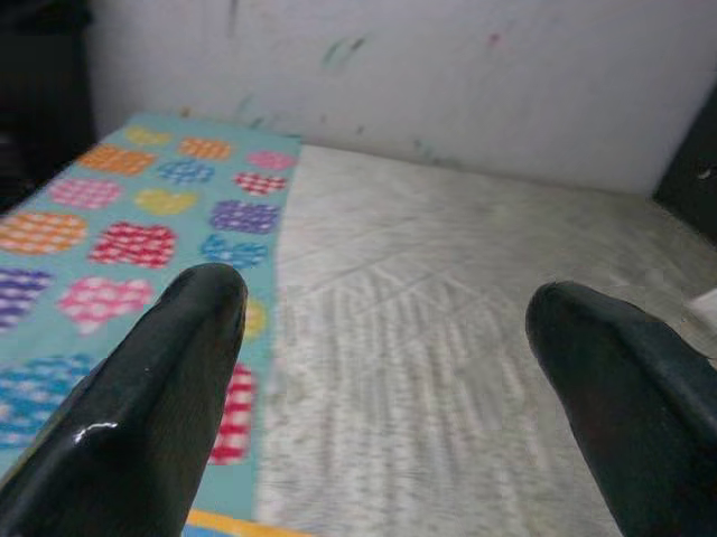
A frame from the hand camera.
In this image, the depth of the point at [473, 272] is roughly 95.2 cm.
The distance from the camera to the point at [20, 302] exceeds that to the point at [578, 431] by 55.4 cm.
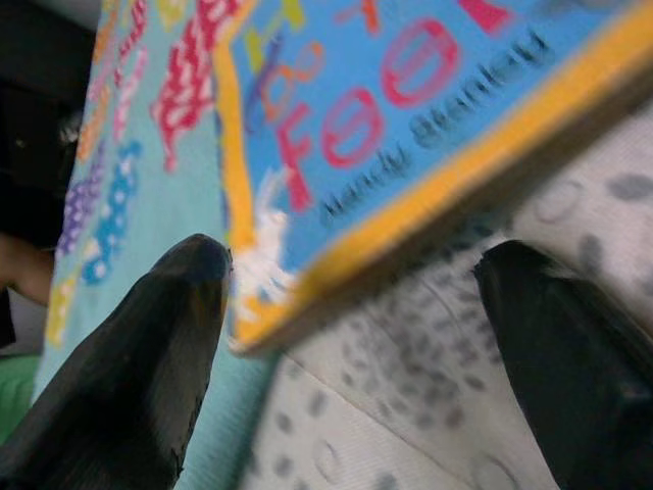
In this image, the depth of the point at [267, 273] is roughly 14.6 cm.
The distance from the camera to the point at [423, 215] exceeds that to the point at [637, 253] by 2.4 cm.
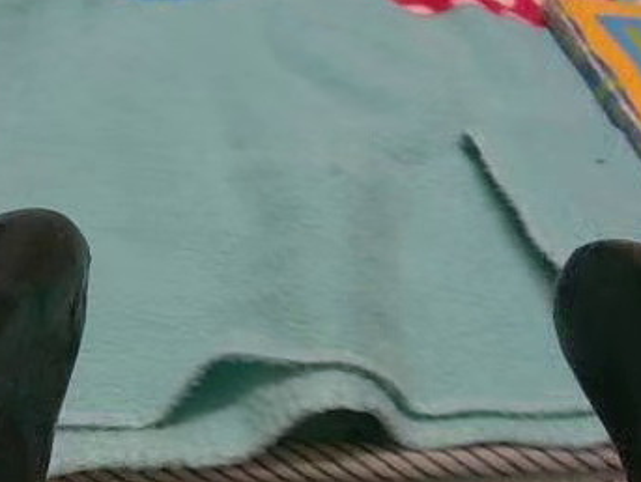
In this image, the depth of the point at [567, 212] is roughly 27.1 cm.
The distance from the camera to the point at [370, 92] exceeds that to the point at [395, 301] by 8.4 cm.
